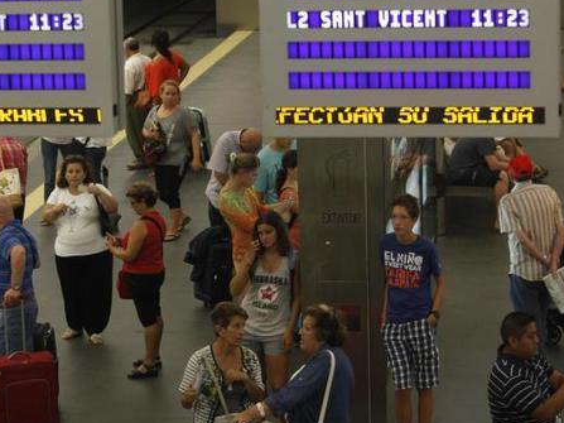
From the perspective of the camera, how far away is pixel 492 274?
16913 mm

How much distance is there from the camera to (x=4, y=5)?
10.7 metres

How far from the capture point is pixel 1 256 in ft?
43.1

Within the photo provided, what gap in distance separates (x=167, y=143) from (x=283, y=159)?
295 centimetres

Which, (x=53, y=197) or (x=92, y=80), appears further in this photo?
(x=53, y=197)

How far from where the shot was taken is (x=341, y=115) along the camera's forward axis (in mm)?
10831

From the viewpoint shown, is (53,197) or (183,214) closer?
(53,197)

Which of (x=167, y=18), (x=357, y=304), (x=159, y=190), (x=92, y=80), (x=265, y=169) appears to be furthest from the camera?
(x=167, y=18)

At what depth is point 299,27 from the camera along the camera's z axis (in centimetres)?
1076

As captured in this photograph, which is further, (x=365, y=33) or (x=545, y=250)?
(x=545, y=250)

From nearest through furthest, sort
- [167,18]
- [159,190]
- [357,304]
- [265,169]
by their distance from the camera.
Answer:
[357,304] < [265,169] < [159,190] < [167,18]

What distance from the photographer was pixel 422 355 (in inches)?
480

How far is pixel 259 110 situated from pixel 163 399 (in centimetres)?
1015

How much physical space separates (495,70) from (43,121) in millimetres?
2643

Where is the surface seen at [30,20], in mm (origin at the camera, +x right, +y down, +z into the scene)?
(-1460, -1108, 10722)

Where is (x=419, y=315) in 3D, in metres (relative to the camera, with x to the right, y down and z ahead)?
(0.90, 0.68, 12.16)

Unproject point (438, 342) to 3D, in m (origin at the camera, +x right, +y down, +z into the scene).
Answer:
(1.27, 1.06, 14.96)

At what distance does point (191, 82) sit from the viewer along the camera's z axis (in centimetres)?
2644

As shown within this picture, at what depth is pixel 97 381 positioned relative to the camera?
46.9 ft

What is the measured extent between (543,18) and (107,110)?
100 inches

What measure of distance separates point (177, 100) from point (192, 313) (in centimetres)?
313

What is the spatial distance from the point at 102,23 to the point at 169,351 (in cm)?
488

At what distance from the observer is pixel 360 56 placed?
10783 millimetres
